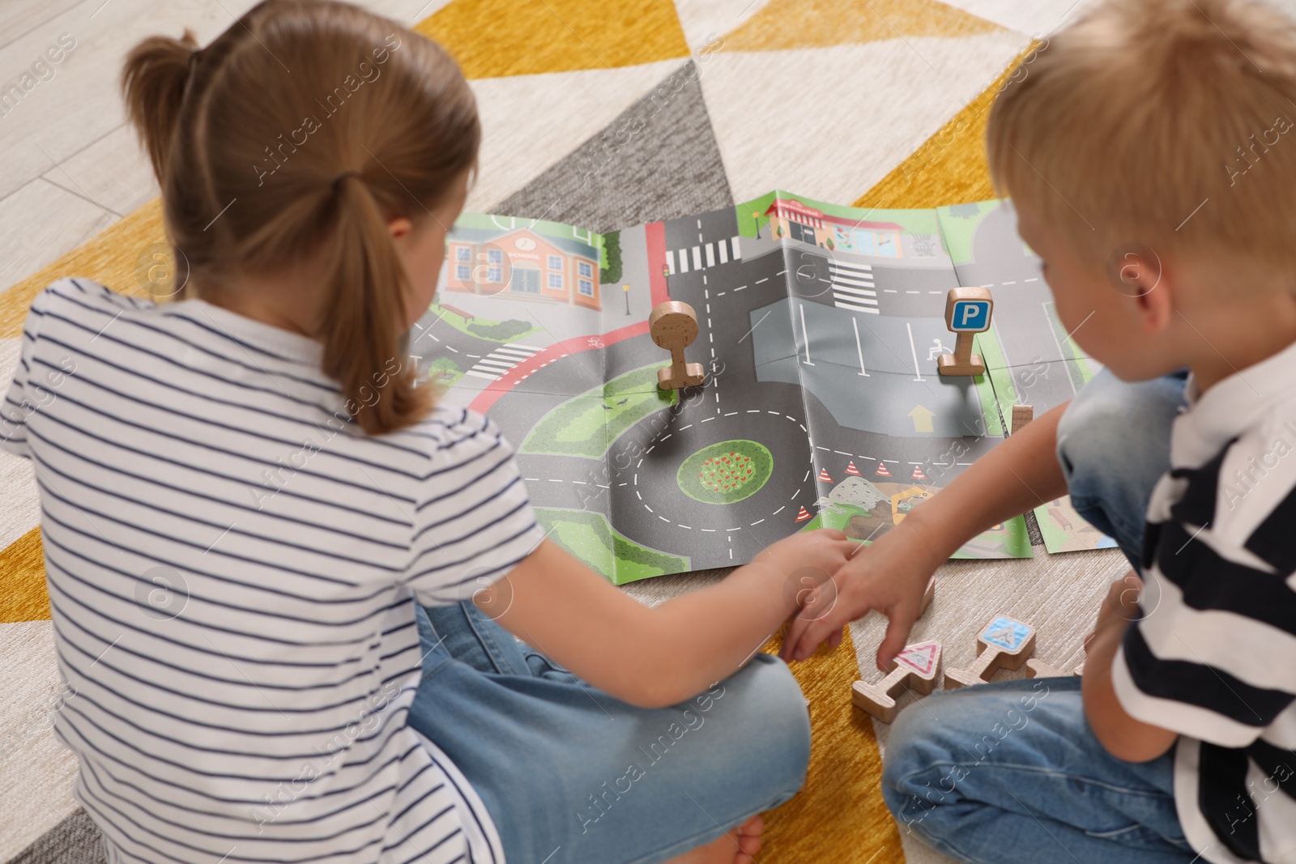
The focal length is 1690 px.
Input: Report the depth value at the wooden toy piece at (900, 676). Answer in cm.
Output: Around 119.0 centimetres
